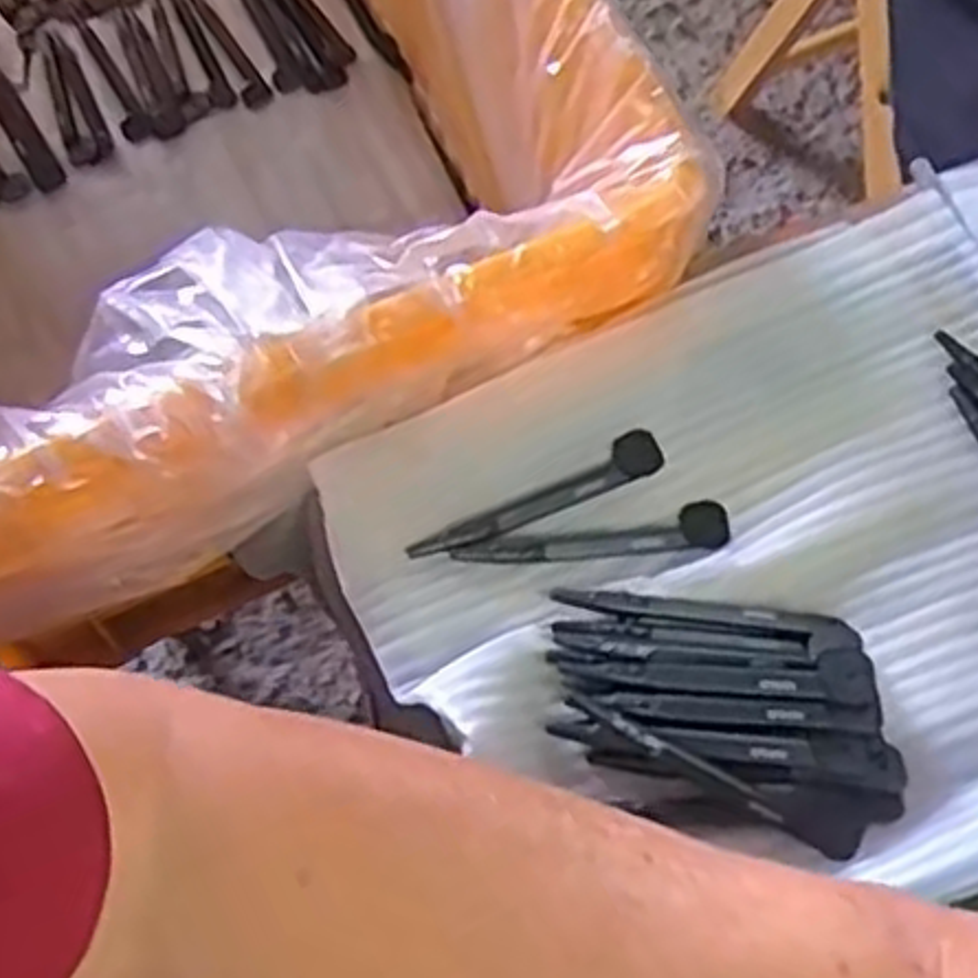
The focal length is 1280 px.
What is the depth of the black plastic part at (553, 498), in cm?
45.4
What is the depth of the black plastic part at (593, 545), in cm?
45.0
